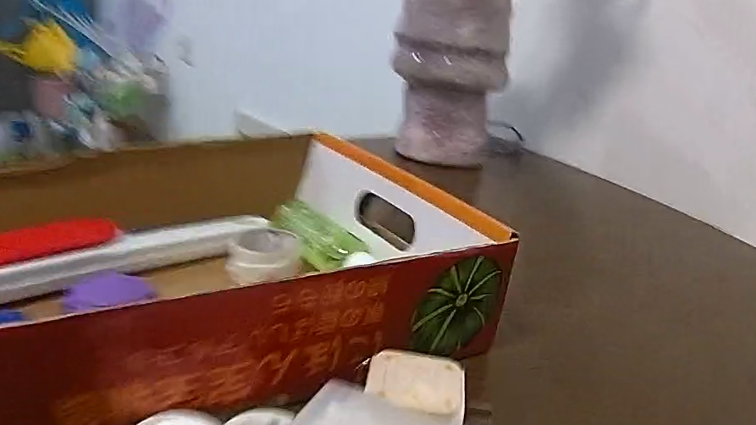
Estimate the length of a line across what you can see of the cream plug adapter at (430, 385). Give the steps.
Real size: about 4.5 cm
Endpoints: (369, 364), (465, 397)
Apparent size = sqrt((465 - 369)^2 + (397 - 364)^2) = 102 px
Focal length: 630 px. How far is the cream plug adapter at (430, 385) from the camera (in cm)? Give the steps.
Distance from the camera = focal length * real size / apparent size = 630 * 4.5 / 102 = 27.8 cm
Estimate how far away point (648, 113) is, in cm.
67.0
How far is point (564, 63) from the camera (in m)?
0.77
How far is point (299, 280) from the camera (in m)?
0.26
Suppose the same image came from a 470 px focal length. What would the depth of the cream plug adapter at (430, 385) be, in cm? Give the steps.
Distance from the camera = focal length * real size / apparent size = 470 * 4.5 / 102 = 20.7 cm
